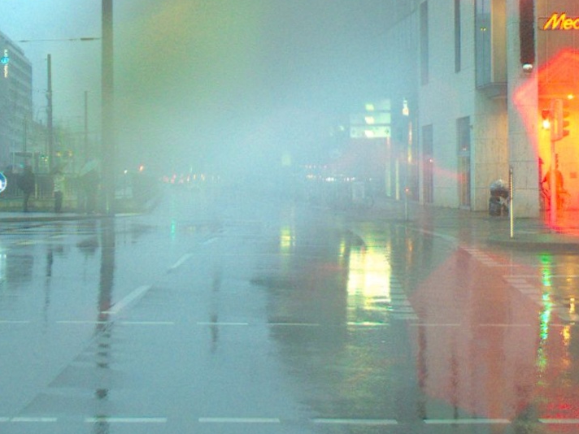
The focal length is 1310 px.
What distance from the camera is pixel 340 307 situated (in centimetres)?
5689

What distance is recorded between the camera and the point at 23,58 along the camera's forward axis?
38870 mm

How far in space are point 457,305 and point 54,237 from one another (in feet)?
69.0

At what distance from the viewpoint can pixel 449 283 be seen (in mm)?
56642

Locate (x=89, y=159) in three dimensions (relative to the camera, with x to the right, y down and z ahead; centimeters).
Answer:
(-600, -164, 3923)

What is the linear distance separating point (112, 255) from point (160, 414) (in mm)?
37892

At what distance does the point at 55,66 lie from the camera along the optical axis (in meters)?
39.2

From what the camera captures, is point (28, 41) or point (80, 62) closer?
point (80, 62)

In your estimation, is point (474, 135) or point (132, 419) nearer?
point (132, 419)

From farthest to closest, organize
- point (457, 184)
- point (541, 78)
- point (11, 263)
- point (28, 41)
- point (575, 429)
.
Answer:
1. point (457, 184)
2. point (541, 78)
3. point (28, 41)
4. point (11, 263)
5. point (575, 429)

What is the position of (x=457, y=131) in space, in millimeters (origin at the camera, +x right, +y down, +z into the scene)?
(6981, -3387, 54540)

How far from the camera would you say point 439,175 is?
5830 centimetres

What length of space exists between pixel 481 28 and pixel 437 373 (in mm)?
14196

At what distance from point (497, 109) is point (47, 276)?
20131 mm

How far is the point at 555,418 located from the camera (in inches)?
317

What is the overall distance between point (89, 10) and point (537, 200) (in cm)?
1667

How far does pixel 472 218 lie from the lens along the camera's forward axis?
186ft

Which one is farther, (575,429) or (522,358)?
(522,358)

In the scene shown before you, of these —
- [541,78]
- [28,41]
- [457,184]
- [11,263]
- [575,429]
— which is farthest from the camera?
[457,184]

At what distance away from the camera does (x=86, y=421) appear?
26.0 ft

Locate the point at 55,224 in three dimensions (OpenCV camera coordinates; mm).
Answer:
(-7048, 228, 39482)

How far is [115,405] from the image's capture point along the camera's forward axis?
8387 millimetres

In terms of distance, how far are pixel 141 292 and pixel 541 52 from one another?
35245 mm
